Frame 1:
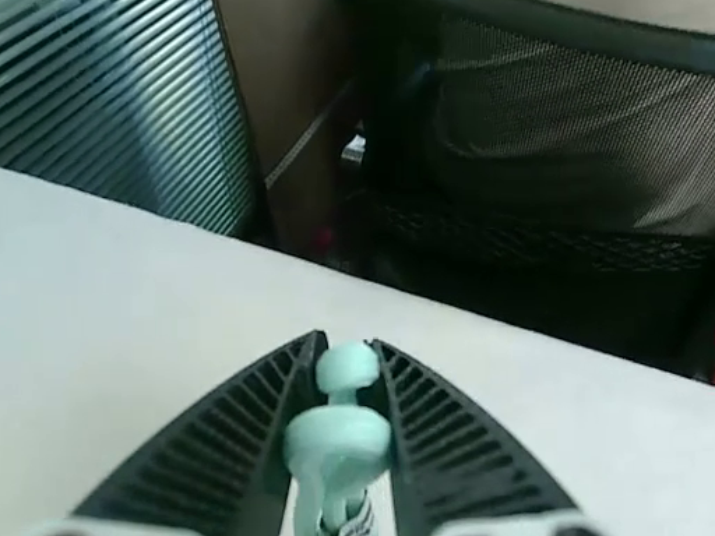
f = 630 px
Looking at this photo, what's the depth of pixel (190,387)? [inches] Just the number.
16.3
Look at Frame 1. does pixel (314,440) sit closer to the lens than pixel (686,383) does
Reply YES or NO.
YES
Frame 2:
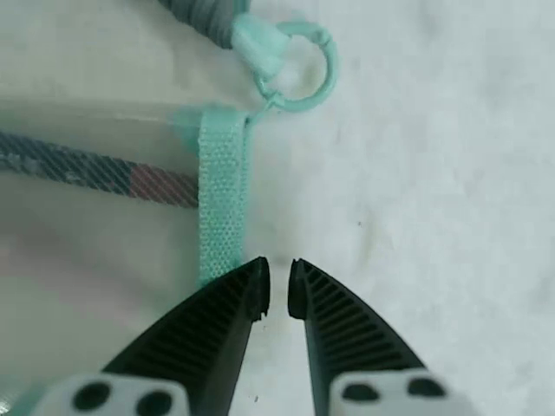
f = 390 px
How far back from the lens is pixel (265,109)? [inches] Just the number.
5.7
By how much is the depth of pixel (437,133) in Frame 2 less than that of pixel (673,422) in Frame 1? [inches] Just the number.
10.0
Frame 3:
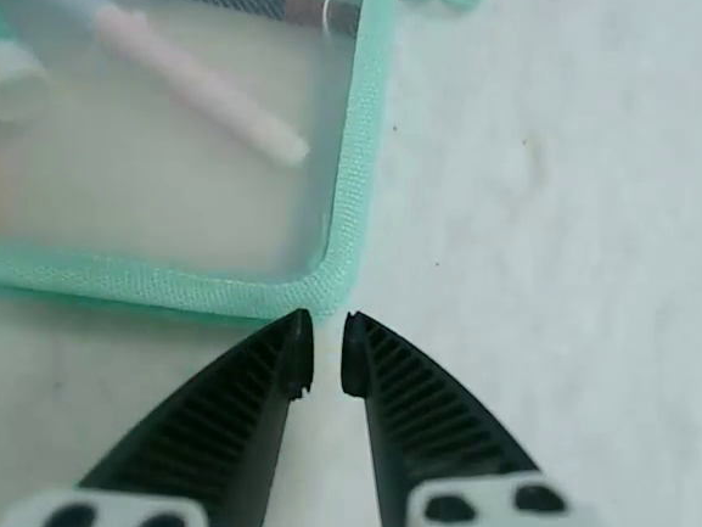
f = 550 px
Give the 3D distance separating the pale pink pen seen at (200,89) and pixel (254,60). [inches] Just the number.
0.8
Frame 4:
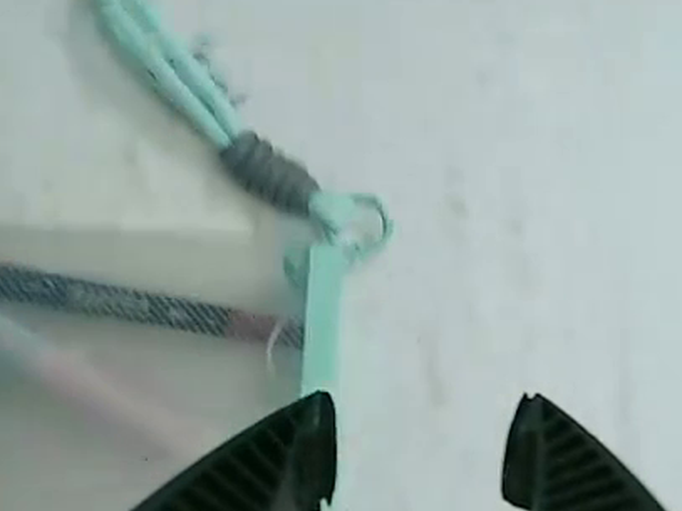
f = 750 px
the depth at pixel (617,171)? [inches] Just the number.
12.3
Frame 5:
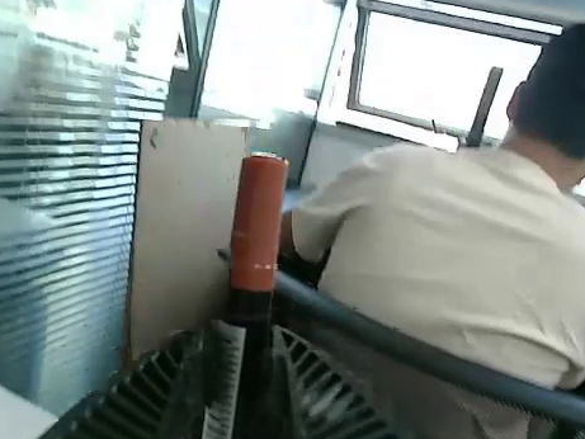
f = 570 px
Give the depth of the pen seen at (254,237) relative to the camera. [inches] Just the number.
4.9
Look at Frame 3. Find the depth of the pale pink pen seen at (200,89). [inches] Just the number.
7.3
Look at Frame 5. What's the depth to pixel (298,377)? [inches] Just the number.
4.2
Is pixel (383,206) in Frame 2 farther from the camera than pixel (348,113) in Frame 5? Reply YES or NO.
NO
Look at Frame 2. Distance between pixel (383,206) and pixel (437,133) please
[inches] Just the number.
1.4
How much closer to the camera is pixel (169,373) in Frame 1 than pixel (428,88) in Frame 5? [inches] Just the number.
71.7
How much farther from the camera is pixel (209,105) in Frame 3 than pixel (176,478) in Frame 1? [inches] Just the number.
3.6
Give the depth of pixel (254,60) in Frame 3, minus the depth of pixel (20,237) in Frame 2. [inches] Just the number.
1.6
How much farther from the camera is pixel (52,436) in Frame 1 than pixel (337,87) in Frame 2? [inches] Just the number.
9.6
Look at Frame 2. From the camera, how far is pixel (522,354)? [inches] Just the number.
7.0
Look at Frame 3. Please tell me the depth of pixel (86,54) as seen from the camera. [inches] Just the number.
7.3
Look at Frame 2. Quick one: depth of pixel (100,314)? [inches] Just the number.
6.3
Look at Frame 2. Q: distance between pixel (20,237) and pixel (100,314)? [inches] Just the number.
1.7
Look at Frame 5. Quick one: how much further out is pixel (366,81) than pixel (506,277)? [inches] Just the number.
62.5
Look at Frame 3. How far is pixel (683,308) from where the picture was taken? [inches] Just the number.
7.8
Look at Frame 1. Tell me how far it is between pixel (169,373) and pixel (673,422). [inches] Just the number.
13.0
